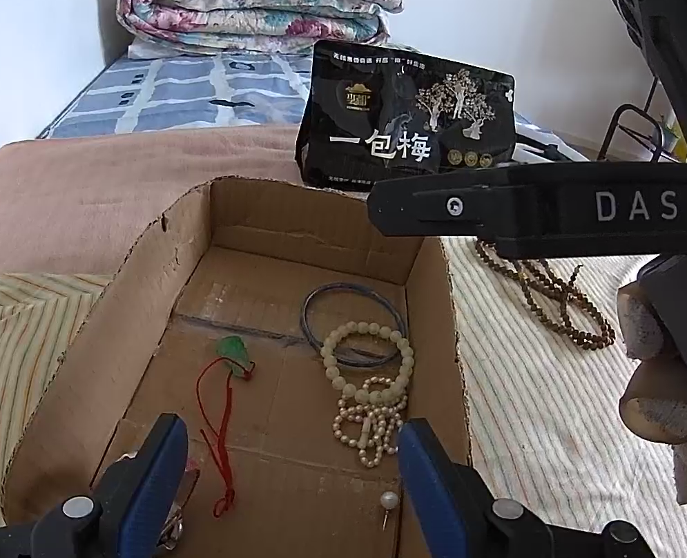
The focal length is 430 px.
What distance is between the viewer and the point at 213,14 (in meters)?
0.884

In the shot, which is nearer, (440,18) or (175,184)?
(175,184)

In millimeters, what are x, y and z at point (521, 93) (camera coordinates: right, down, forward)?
(867, -888, 1777)

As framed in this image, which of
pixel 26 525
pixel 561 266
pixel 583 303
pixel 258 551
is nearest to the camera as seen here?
pixel 26 525

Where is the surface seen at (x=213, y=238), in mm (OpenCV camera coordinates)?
(-98, -32, 311)

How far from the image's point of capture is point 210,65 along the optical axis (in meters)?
0.855

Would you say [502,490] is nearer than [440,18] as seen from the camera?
Yes

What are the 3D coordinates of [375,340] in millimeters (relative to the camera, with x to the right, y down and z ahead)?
(21, 39, 272)

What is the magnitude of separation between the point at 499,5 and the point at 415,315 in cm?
181.0

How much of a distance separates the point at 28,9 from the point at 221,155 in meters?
0.433

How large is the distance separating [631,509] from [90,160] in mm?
597

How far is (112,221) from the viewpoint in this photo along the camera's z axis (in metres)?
0.337

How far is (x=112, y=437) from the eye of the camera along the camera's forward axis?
0.185 metres

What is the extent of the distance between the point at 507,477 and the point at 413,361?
9.1cm

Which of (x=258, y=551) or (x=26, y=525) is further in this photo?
(x=258, y=551)

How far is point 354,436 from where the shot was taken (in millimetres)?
218

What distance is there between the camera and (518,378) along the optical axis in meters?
0.273

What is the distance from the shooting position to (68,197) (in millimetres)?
356

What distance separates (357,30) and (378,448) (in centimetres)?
112.5

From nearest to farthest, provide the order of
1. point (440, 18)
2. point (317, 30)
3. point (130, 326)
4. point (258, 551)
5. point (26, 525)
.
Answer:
point (26, 525), point (258, 551), point (130, 326), point (317, 30), point (440, 18)

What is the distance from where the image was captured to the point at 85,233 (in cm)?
31.7

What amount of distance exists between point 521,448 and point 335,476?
0.389 ft

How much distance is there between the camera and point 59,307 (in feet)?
0.798
